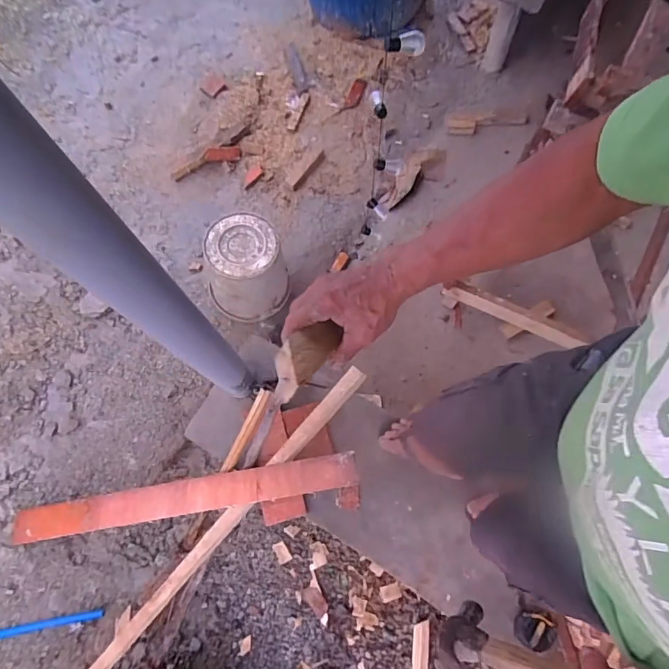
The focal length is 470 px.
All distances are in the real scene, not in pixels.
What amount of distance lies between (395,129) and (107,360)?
1.577 m

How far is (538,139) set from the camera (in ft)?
5.876

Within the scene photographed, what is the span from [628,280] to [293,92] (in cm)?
166.0

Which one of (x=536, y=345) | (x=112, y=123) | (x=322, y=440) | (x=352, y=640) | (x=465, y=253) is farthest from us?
(x=112, y=123)

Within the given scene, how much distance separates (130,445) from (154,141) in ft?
4.515

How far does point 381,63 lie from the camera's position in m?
2.257

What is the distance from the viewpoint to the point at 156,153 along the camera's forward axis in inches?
82.90

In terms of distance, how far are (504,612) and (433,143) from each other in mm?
1804

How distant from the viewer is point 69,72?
2190 mm

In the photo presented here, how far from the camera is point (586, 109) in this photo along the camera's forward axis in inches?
37.28

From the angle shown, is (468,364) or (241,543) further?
(468,364)

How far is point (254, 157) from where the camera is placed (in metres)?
2.065

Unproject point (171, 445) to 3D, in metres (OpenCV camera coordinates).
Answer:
(-0.581, 0.397, 1.626)

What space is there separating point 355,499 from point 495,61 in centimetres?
199.9

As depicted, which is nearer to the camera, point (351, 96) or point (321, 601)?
point (321, 601)

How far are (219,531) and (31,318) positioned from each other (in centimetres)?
120.6

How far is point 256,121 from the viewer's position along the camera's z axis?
2.148m

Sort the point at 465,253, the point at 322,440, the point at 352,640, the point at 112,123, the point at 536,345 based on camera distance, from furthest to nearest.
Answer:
the point at 112,123, the point at 536,345, the point at 352,640, the point at 322,440, the point at 465,253

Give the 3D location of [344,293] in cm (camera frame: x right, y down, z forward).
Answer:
(0.9, -4.0, 46.4)

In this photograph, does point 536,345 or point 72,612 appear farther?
point 536,345

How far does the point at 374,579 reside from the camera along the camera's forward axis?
1481mm

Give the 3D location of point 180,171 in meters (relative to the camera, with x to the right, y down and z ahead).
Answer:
(-0.679, -0.713, 2.060)

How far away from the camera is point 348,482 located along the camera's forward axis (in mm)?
1035
